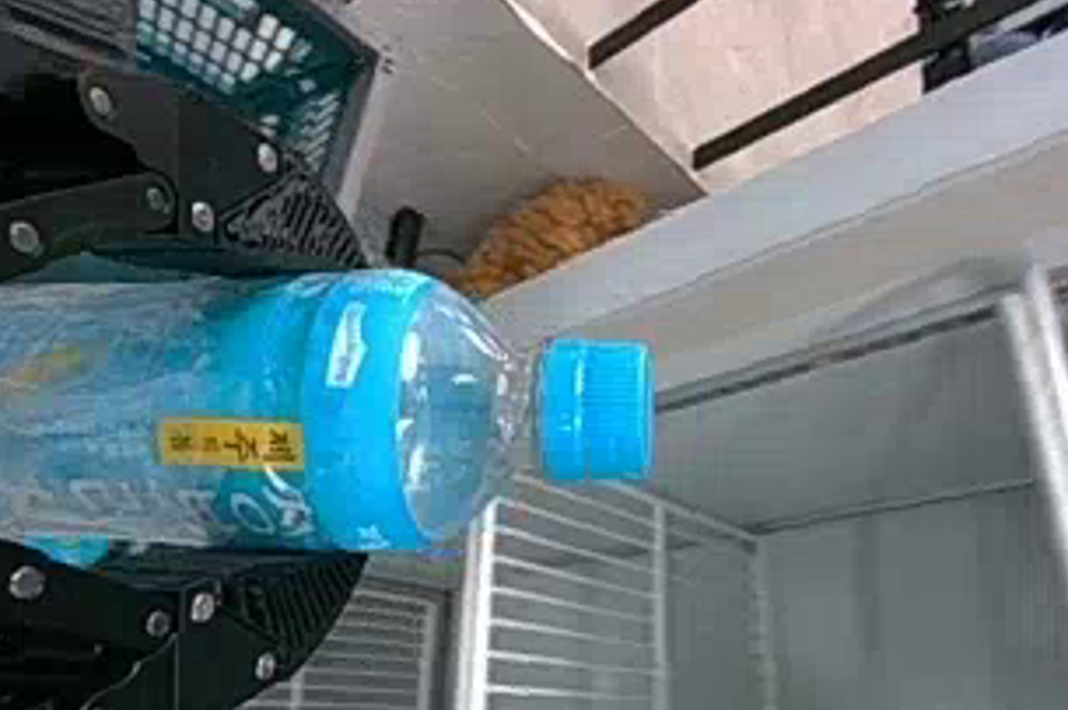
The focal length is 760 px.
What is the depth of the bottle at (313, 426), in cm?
15.8
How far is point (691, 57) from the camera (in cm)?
140.6
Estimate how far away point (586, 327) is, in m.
0.349
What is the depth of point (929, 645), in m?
0.585
